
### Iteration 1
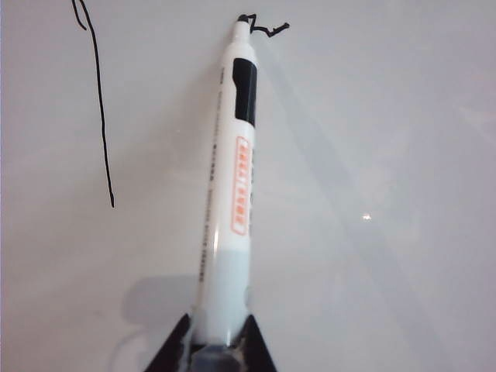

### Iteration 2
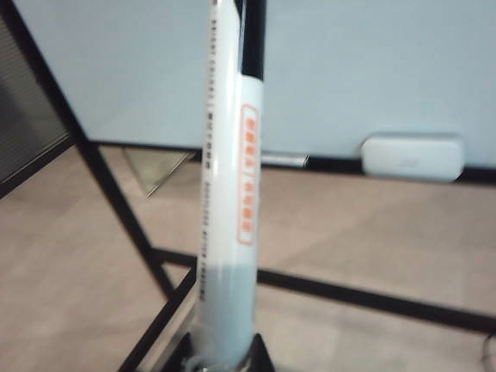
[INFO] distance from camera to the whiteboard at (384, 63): 50.2 centimeters.
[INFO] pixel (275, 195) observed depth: 174.4 centimeters.
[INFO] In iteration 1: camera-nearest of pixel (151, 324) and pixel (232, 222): Pixel (232, 222).
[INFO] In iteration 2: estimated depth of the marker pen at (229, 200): 8.7 centimeters.
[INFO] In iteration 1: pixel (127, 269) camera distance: 23.7 centimeters.
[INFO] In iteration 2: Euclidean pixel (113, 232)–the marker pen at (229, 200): 186.5 centimeters.
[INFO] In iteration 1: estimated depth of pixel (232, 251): 9.8 centimeters.
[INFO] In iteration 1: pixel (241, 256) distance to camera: 9.9 centimeters.
